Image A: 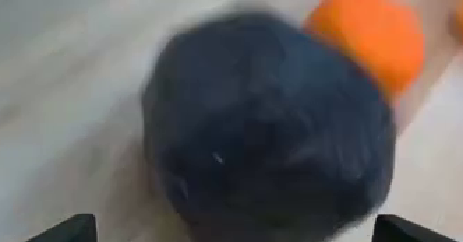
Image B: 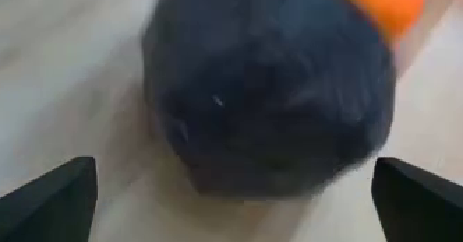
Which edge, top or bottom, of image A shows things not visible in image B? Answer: Top
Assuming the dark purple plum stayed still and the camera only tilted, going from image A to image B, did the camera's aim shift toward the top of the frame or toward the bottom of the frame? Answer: Toward the bottom of the frame
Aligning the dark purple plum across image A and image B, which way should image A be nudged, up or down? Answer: Up
